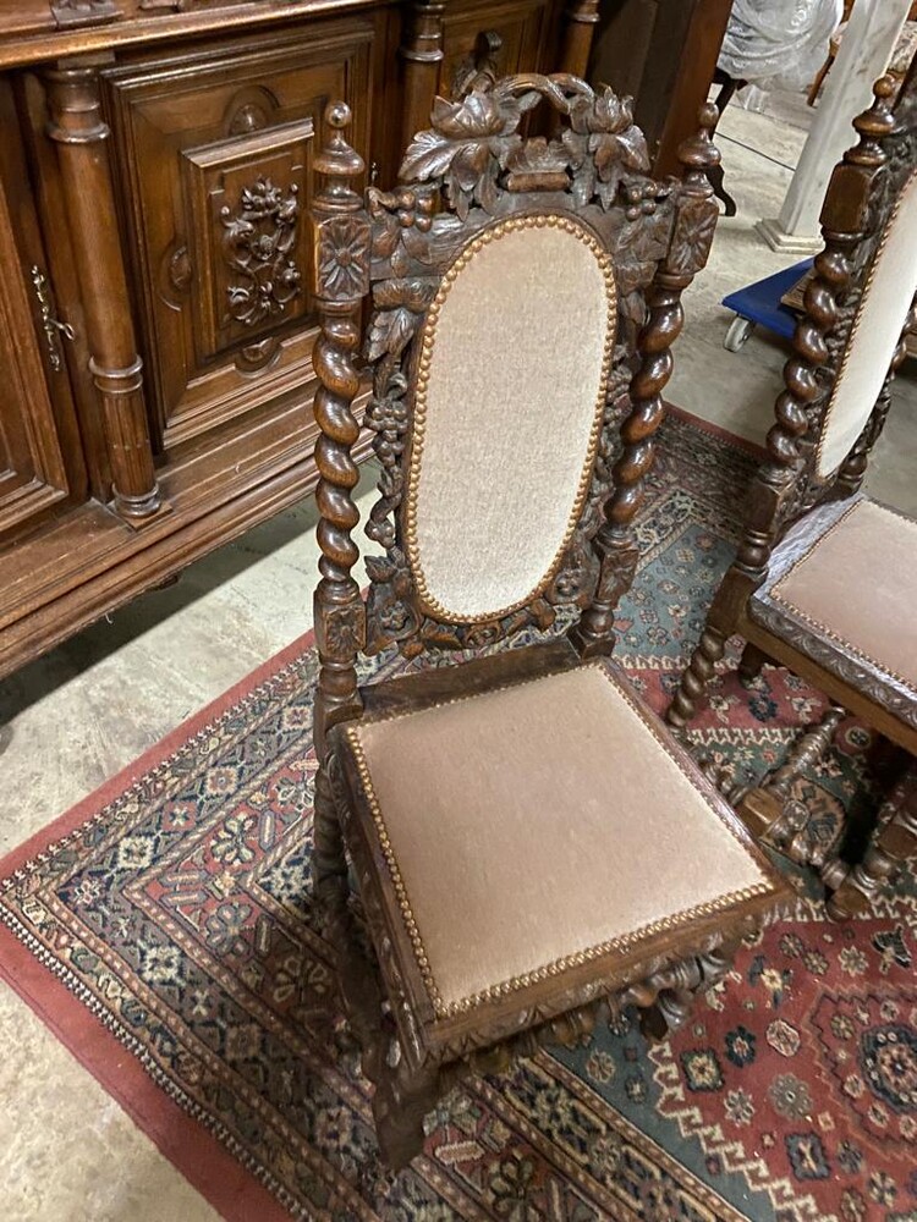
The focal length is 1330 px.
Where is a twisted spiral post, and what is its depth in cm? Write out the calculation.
Location: (336, 420)
Edge pixels: (322, 758), (341, 103)
Size in pixels = √((341 - 322)² + (758 - 103)²) = 655 px
Real size ≈ 66.8 cm
Depth = focal length × real size / size in pixels = 1330 × 66.8 / 655 = 135.6 cm
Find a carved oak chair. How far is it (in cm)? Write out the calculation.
Location: (482, 550)
Edge pixels: (504, 81), (504, 1063)
Size in pixels = 1063 - 81 = 982 px
Real size ≈ 110.9 cm
Depth = focal length × real size / size in pixels = 1330 × 110.9 / 982 = 150.2 cm
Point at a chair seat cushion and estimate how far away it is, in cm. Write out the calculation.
Location: (543, 831)
Edge pixels: (374, 824), (756, 849)
Size in pixels = √((756 - 374)² + (849 - 824)²) = 383 px
Real size ≈ 44.8 cm
Depth = focal length × real size / size in pixels = 1330 × 44.8 / 383 = 155.6 cm
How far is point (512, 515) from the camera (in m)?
1.57
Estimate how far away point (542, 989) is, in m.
1.44
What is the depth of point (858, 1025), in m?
1.93
